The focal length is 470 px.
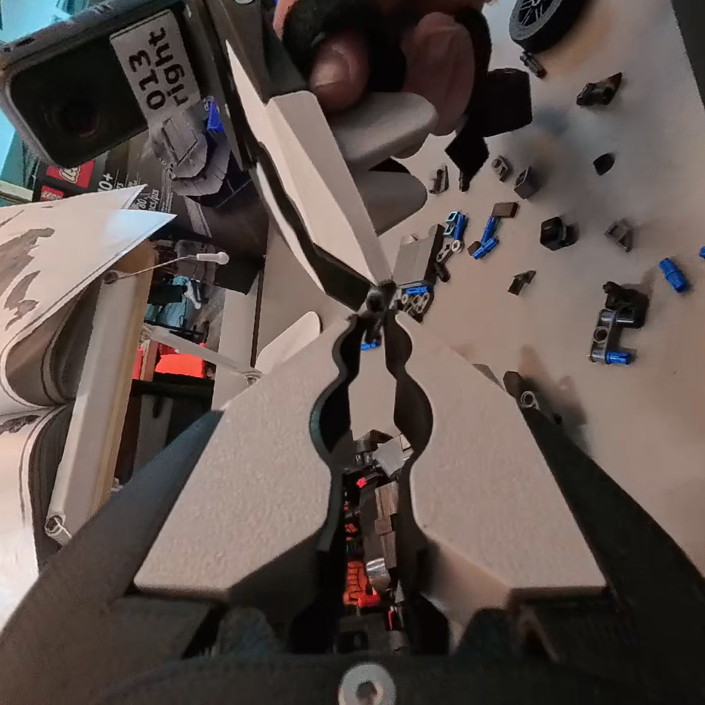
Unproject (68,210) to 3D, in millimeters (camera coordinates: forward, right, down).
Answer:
(476, -273, -136)

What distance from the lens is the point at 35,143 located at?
201 mm

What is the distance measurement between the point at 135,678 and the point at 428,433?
5.7 centimetres

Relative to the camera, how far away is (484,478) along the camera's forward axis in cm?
7.8

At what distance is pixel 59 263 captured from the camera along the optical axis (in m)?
0.392

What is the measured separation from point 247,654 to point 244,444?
0.037m

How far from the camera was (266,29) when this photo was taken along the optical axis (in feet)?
0.507

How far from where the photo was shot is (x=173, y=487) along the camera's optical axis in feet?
0.258

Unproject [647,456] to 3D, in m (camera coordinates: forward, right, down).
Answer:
(0.175, 0.114, 0.041)

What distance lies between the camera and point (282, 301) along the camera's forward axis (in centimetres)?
55.7

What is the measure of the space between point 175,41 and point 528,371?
0.220m

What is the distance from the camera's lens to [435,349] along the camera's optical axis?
113 millimetres

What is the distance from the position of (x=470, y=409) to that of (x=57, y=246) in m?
0.440

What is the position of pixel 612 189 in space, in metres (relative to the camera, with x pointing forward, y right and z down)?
(0.215, 0.120, -0.074)

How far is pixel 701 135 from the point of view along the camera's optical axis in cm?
18.6

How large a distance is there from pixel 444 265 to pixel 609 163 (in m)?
0.114

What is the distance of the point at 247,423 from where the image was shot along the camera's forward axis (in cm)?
9.2
